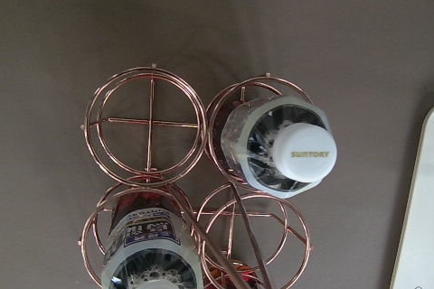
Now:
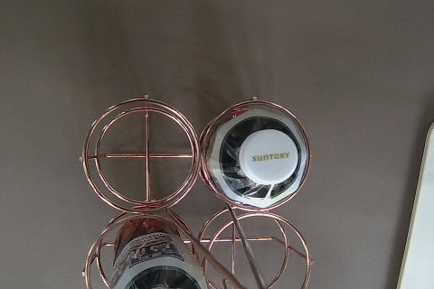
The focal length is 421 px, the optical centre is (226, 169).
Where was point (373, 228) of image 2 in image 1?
[367, 221]
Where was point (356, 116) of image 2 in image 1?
[349, 106]
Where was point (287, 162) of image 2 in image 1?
moved
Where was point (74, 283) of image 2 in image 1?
[57, 280]
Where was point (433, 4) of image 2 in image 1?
out of view
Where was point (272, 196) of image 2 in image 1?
moved
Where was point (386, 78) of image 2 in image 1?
[380, 65]
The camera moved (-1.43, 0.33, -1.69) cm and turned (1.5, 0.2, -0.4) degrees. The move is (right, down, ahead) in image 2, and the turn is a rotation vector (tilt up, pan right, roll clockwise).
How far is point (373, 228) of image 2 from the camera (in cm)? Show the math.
In image 1: (367, 221)
Lens distortion: small
Corrected for the turn = (367, 221) rotated by (-1.5, -0.2, 0.4) degrees = (365, 233)
Disparity in x = 365 - 373 = -8 px, too small to triangulate
Estimated depth ~ 47.8 cm
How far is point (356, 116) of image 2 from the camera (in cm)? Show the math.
In image 1: (349, 106)
Lens distortion: small
Corrected for the turn = (349, 106) rotated by (-1.5, -0.2, 0.4) degrees = (347, 118)
Disparity in x = 347 - 356 = -9 px, too small to triangulate
Estimated depth ~ 45.5 cm
